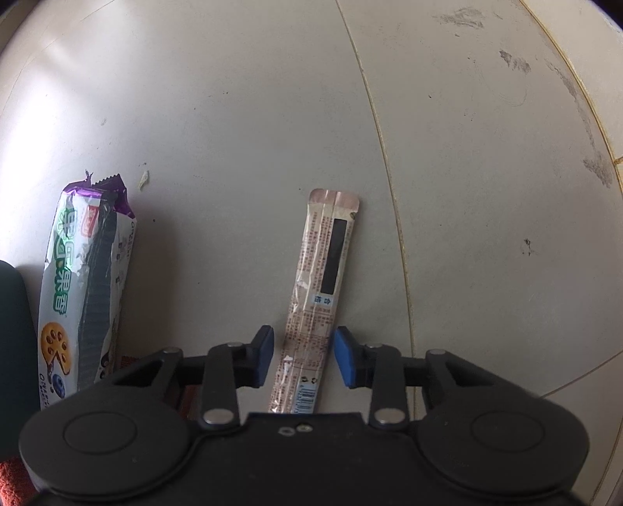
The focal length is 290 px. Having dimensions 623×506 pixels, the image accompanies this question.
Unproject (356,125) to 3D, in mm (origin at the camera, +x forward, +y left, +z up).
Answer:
(143, -27, 76)

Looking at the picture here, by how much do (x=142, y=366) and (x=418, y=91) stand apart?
7.58 inches

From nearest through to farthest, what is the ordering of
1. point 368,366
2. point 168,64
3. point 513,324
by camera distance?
point 368,366
point 513,324
point 168,64

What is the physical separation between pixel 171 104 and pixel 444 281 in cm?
19.2

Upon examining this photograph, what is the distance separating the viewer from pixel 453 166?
0.452ft

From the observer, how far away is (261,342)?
0.105m

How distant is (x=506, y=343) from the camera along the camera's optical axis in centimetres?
12.9

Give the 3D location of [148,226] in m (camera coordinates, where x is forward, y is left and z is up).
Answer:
(0.145, 0.088, 0.022)

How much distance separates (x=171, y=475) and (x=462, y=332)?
0.461 ft

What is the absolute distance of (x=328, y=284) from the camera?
0.138 m

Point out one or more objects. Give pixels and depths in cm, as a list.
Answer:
- long pink-brown stick wrapper (319, 296): 13.8 cm

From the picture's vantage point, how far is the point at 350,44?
0.148 meters

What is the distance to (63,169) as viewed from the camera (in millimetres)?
155

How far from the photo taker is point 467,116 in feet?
0.458

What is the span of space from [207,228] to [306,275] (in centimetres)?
5.6

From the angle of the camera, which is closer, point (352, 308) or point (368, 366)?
point (368, 366)

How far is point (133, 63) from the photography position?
0.159 meters

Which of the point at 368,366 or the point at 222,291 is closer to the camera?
the point at 368,366
